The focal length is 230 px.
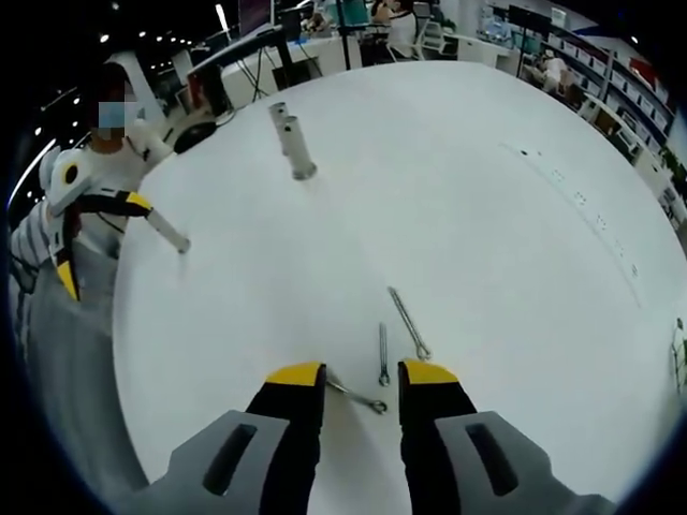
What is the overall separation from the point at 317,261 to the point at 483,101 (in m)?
0.426

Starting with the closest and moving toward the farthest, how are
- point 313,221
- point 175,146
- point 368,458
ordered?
point 368,458
point 313,221
point 175,146

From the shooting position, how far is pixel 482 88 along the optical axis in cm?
33.8

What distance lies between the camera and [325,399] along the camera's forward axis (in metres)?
0.120

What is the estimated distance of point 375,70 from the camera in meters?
0.417

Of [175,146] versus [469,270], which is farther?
[175,146]

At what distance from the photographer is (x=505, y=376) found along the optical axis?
11.0 cm

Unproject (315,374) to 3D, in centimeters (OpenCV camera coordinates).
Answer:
(-1.8, 5.1, 9.4)

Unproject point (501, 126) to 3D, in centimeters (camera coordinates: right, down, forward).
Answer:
(22.6, -21.0, 24.6)

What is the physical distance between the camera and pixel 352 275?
15.9cm

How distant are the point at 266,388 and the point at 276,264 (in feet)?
0.352

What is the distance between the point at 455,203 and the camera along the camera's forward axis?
0.180 meters

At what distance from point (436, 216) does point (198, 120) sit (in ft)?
13.585

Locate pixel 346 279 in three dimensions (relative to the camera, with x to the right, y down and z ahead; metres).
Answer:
(-0.006, 0.011, 0.158)

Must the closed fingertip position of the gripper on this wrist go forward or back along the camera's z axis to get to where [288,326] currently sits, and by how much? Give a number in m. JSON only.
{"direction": "forward", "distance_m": 0.020}

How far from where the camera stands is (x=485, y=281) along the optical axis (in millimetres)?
143

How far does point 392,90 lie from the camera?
324 mm

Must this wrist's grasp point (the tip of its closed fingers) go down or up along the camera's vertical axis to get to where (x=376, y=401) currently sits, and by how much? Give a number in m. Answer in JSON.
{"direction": "down", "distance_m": 0.020}

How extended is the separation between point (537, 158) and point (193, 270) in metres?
0.427

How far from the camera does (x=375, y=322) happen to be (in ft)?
0.463

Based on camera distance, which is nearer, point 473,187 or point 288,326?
point 288,326

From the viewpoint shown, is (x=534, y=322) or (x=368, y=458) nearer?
(x=368, y=458)

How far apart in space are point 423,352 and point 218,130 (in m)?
0.512

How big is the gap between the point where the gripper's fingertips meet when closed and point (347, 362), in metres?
0.010

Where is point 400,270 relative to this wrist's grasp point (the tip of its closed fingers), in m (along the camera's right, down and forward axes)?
(0.028, -0.056, 0.030)

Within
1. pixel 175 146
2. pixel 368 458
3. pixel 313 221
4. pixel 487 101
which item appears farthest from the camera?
pixel 175 146

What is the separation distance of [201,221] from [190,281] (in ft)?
0.252
